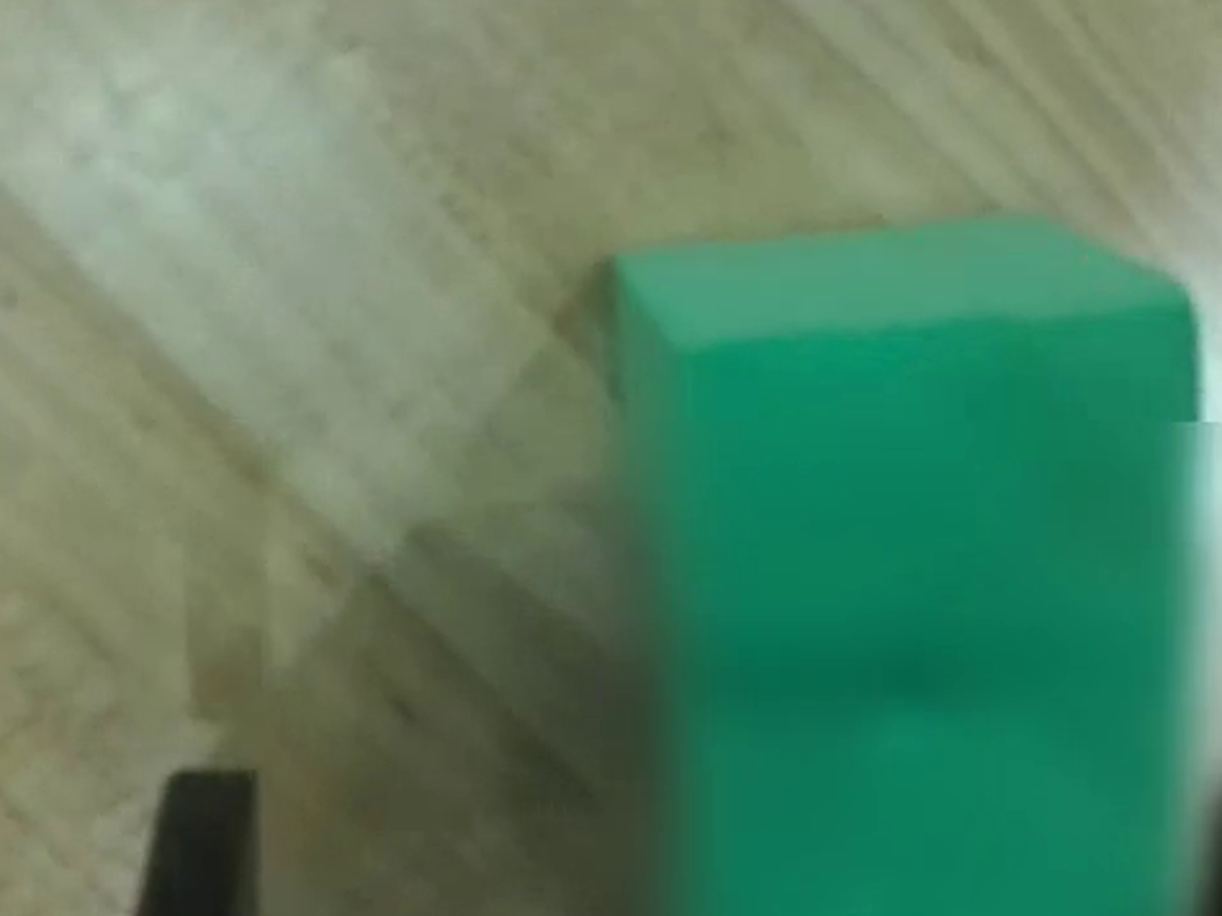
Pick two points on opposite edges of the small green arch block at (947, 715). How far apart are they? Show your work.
True size ≈ 4.0 cm
Opposite edges: (661, 734), (1195, 700)
Size in pixels = √((1195 − 661)² + (734 − 700)²) = 535 px
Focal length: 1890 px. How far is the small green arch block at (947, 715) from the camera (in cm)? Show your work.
Depth = focal length × true size ÷ size in pixels = 1890 × 4.0 ÷ 535 = 14.1 cm
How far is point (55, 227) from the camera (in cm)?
16.3
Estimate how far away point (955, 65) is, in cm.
16.0
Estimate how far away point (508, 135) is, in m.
0.161
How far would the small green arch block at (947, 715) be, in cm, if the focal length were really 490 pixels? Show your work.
Depth = focal length × true size ÷ size in pixels = 490 × 4.0 ÷ 535 = 3.7 cm
